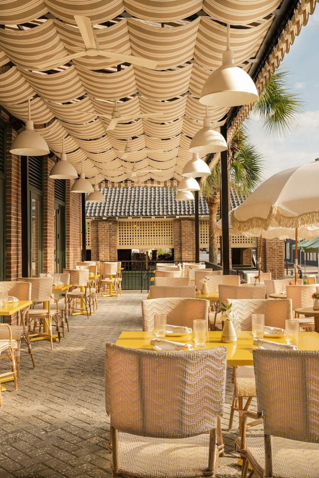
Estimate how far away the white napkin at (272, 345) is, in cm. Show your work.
Edge pixels: (253, 342), (297, 349)
Actual span ≈ 26.1 cm
Span in the image = √((297 - 253)² + (349 - 342)²) = 45 px
Focal length ≈ 460 px
Depth = focal length · actual span / span in the image = 460 · 26.1 / 45 = 266.8 cm
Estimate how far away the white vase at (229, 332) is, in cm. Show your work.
Edge pixels: (229, 319), (229, 343)
Actual span ≈ 15.5 cm
Span in the image = 343 - 319 = 24 px
Depth = focal length · actual span / span in the image = 460 · 15.5 / 24 = 297.1 cm
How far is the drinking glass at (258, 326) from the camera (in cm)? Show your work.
Edge pixels: (258, 313), (258, 338)
Actual span ≈ 16.4 cm
Span in the image = 338 - 313 = 25 px
Depth = focal length · actual span / span in the image = 460 · 16.4 / 25 = 301.8 cm
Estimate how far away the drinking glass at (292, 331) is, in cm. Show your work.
Edge pixels: (292, 319), (292, 345)
Actual span ≈ 16.2 cm
Span in the image = 345 - 319 = 26 px
Depth = focal length · actual span / span in the image = 460 · 16.2 / 26 = 286.6 cm
